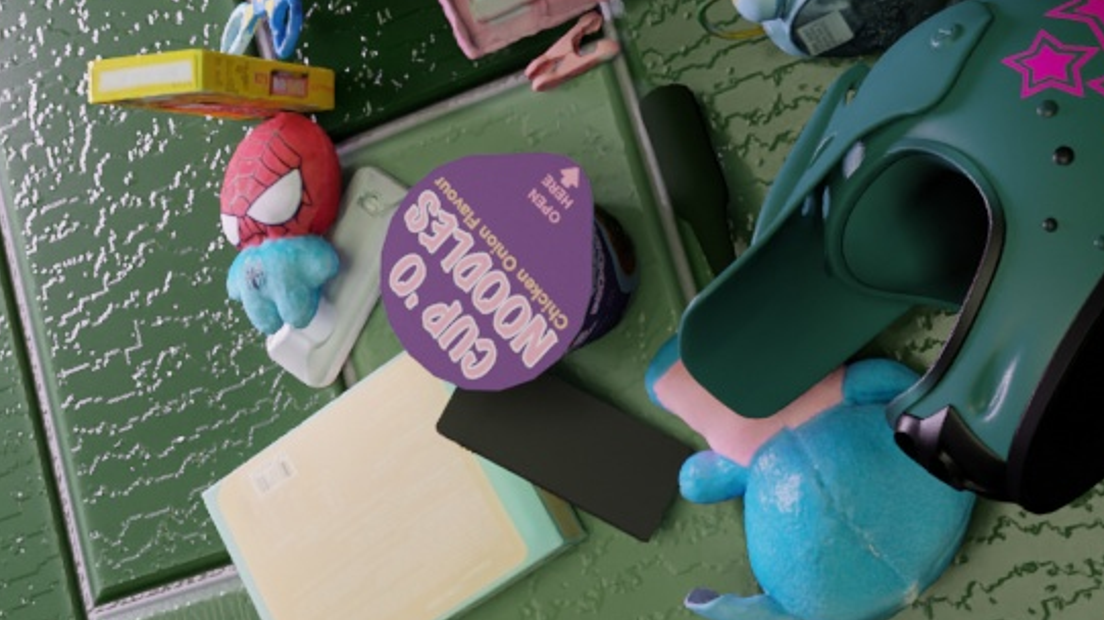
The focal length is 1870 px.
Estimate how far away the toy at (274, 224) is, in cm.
111.5
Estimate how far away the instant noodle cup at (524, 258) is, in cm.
102.2
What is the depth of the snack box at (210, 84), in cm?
109.8
